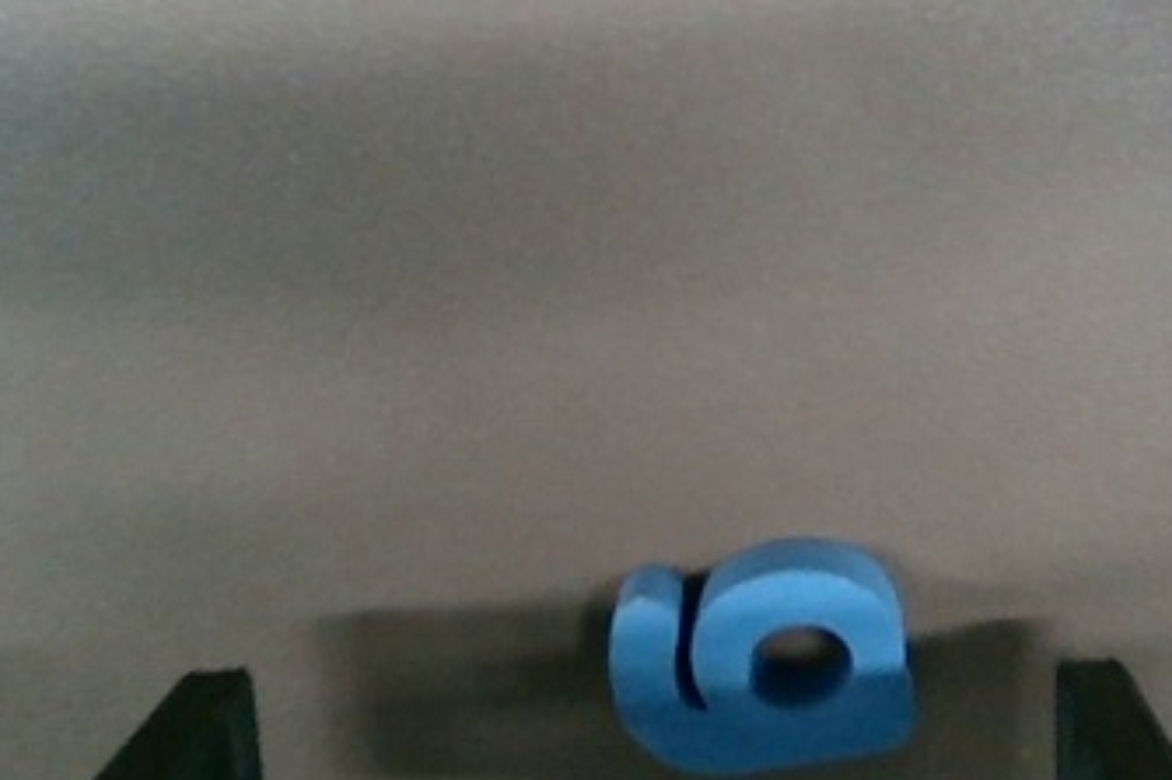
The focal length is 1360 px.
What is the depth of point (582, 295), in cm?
14.9
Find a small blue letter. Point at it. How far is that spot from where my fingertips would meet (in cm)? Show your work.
Where the fingertips would meet: pixel (660, 684), depth ≈ 16.4 cm
Small blue letter: pixel (715, 701), depth ≈ 14.8 cm
Ahead = object depth - fingertip depth = 14.8 - 16.4 = -1.6 cm
Right of the fingertips ≈ 0.7 cm
Down from the fingertips ≈ -0.4 cm
Straight-line distance = √(ahead² + right² + down²) = √((-1.6)² + 0.7² + (-0.4)²) = 1.8 cm
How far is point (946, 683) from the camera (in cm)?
15.7
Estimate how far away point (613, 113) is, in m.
0.145
